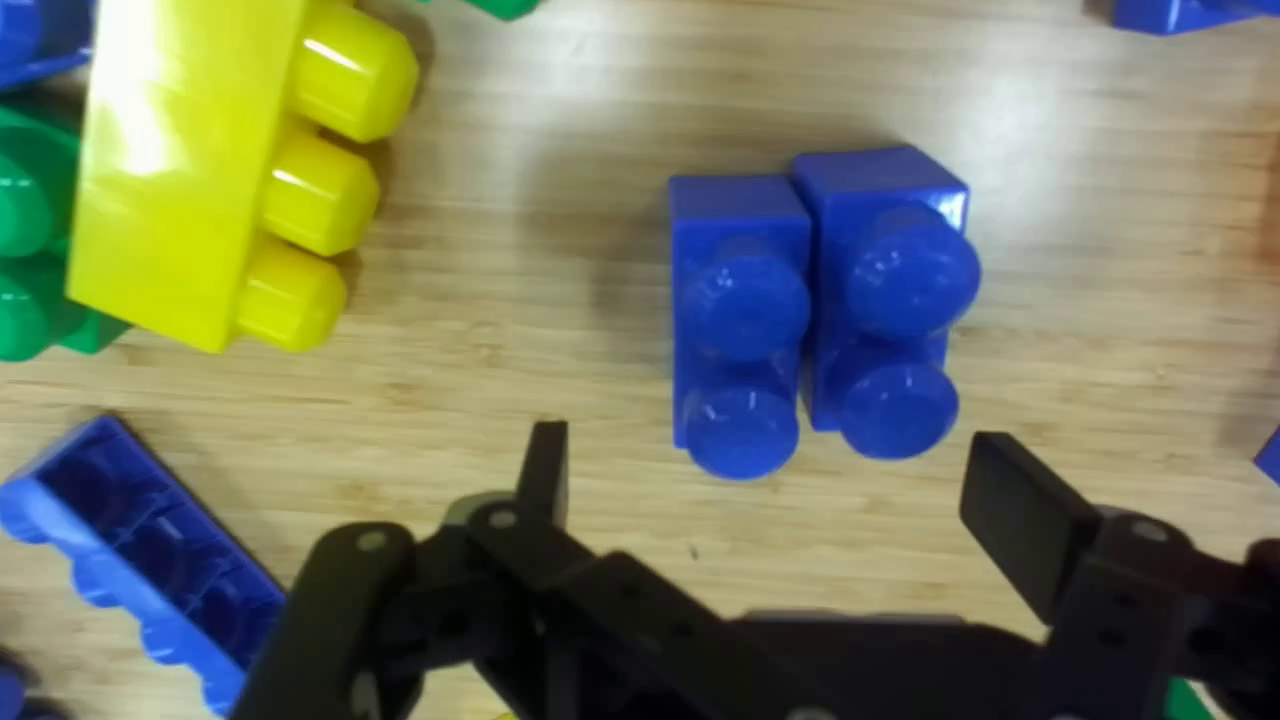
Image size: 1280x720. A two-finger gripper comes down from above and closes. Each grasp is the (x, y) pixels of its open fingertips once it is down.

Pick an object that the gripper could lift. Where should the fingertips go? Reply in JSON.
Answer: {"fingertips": [[636, 379], [986, 245]]}

